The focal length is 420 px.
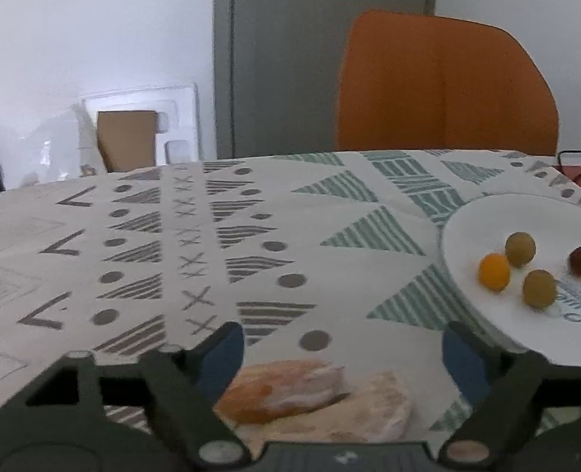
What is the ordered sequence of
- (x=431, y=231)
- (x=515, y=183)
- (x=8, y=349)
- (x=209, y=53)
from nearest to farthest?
(x=8, y=349)
(x=431, y=231)
(x=515, y=183)
(x=209, y=53)

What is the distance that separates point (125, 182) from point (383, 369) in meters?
0.33

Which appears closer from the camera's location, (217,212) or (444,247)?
(444,247)

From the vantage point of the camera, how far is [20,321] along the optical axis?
0.825ft

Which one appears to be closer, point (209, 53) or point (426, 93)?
point (426, 93)

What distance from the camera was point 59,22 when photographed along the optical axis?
1.29 m

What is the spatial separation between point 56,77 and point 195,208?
4.780ft

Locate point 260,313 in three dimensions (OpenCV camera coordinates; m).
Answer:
(-0.020, 0.049, 0.265)

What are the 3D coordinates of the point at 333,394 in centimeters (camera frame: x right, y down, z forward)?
(2.1, 8.5, 21.2)

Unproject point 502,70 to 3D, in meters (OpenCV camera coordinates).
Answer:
(0.416, -0.336, 0.718)

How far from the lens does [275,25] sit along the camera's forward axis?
1463 mm

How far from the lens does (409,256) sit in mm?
315

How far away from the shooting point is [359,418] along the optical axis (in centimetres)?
18.8

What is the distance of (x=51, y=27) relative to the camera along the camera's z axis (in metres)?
1.29

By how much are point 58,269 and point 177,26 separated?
4.567 ft

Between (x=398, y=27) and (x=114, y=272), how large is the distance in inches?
25.29

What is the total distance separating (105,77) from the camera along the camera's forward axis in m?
1.45

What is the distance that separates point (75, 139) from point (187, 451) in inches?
61.44

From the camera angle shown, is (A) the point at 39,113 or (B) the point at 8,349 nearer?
(B) the point at 8,349

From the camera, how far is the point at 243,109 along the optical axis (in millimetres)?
1626

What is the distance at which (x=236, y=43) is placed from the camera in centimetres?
147.5

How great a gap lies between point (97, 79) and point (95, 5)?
0.29 meters

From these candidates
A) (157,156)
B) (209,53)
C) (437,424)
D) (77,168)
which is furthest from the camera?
(157,156)
